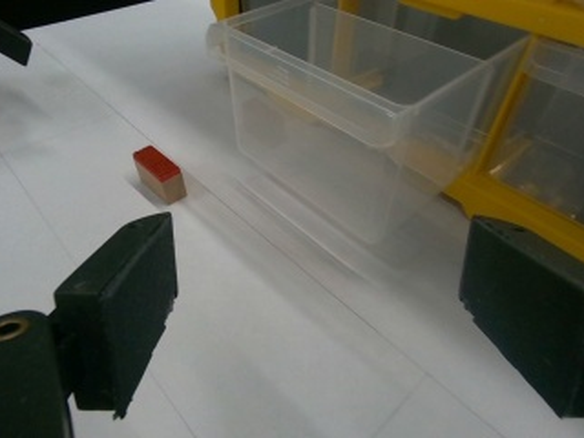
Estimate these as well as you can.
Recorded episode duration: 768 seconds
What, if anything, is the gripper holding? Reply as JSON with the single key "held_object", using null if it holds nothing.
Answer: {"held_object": null}
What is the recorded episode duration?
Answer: The recorded episode duration is 768 seconds.
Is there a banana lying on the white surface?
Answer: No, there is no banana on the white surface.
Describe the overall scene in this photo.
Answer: A clear plastic bin juts out from a yellow-framed storage unit above a white surface marked with thin lines. A small wooden block with a red top sits to the left of the bin. Dark gripper fingers frame the view on both sides.
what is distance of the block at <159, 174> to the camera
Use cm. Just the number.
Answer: 24.1
